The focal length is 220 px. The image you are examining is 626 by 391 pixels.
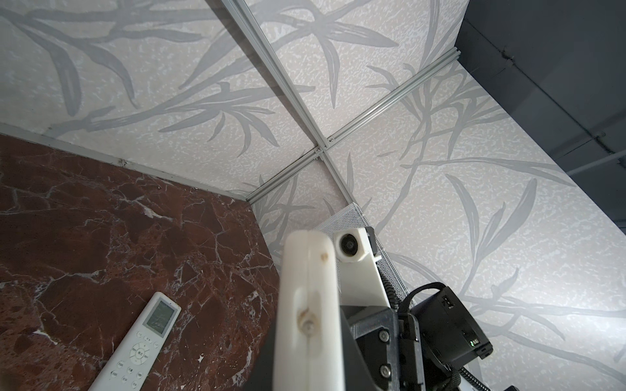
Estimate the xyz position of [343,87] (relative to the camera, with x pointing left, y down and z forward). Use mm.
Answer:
(-97, -313, 683)

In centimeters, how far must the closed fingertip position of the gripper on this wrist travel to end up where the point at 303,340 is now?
4.7

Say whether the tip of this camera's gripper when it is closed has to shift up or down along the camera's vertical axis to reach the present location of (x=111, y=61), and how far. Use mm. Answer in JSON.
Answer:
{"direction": "up", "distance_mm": 254}

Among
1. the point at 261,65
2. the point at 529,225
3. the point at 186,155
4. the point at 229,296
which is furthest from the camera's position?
the point at 529,225

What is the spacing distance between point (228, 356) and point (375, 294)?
408mm

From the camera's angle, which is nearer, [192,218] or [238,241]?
[192,218]

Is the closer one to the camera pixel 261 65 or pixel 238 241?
pixel 261 65

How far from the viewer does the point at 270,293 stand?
2.328ft

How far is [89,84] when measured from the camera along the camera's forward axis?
0.367 m

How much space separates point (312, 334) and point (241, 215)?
31.29 inches

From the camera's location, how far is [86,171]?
0.402 metres

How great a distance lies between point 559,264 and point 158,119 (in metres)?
1.095

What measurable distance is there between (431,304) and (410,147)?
2.180 ft

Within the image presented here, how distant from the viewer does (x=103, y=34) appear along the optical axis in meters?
0.327

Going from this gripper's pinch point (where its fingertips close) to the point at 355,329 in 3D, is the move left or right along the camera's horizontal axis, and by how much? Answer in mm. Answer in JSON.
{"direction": "right", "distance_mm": 32}

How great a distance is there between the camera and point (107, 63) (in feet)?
1.170

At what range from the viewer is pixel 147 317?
35.0cm

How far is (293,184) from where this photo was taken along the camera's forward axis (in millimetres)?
923

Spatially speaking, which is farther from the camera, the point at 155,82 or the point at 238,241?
the point at 238,241

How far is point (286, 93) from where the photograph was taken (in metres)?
0.532

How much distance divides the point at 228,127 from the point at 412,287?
73.5 centimetres

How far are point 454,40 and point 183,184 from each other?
38.42 inches

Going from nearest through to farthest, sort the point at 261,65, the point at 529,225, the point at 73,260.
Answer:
the point at 73,260 < the point at 261,65 < the point at 529,225

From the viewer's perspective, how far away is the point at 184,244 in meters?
0.509

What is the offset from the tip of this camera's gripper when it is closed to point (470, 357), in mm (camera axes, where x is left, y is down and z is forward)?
(-170, 111, 139)

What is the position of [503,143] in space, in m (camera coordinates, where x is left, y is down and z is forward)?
(-0.623, -0.156, 0.712)

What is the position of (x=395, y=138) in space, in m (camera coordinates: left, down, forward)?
(-0.316, -0.196, 0.825)
